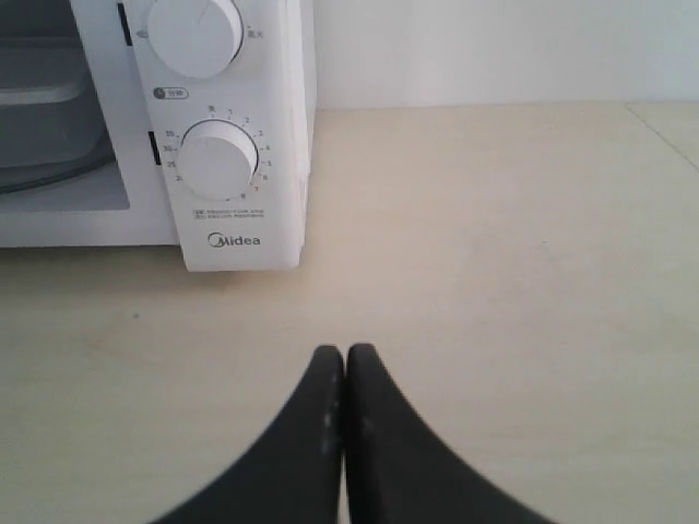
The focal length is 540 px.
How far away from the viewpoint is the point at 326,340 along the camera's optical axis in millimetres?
358

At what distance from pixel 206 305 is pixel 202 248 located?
4.4cm

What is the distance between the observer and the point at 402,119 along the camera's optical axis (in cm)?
64.2

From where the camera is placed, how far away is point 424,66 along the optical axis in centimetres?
63.7

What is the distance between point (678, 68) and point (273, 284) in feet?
1.837

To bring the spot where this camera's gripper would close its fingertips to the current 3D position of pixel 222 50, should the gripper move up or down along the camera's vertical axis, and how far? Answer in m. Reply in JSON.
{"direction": "up", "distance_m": 0.128}

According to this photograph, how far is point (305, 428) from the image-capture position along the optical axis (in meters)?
0.082

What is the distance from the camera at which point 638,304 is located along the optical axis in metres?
0.380

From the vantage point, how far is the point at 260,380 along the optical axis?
33.2 centimetres

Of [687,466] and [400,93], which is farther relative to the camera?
[400,93]

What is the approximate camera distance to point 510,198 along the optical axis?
1.629ft

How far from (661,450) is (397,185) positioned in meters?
0.308

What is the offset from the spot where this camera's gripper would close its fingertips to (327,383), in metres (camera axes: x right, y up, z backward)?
(-0.003, 0.006, 0.024)

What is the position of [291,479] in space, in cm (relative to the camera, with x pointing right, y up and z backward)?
(-0.7, -3.0, -6.8)

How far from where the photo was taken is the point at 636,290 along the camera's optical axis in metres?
0.391

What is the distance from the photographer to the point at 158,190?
1.252 ft

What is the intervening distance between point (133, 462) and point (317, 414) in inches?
9.78

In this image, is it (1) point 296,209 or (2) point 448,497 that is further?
(1) point 296,209

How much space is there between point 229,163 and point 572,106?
0.504m

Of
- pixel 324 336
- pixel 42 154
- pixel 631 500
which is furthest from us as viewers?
pixel 42 154

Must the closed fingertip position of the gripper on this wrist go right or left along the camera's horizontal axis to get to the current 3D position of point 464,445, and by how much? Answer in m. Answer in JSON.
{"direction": "right", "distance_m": 0.064}

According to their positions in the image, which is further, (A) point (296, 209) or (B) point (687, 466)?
(A) point (296, 209)

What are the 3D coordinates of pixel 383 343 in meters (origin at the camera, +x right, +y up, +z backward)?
(0.024, -0.068, -0.355)

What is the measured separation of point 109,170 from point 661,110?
0.615m

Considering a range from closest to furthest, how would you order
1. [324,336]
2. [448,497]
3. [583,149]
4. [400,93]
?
[448,497]
[324,336]
[583,149]
[400,93]

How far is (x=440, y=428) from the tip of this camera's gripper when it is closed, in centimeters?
20.4

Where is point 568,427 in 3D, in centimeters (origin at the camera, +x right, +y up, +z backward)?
(12.3, -10.4, -30.2)
